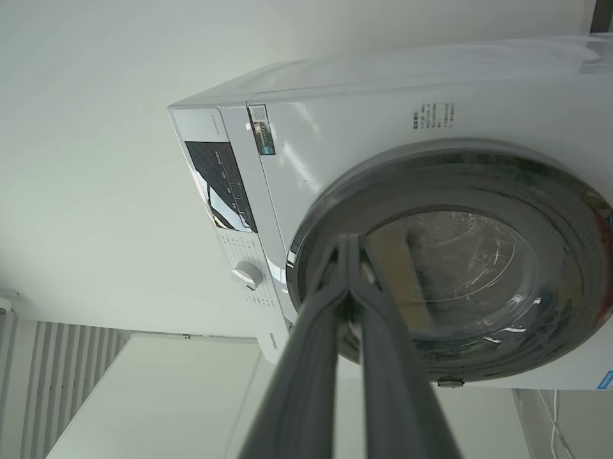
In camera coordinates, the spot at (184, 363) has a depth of 68.5in.
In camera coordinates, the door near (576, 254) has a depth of 14.3in.
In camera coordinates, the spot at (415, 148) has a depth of 13.8in.
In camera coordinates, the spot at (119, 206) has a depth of 55.5in.
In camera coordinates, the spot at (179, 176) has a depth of 49.1in.
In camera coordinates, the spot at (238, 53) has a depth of 36.9in.
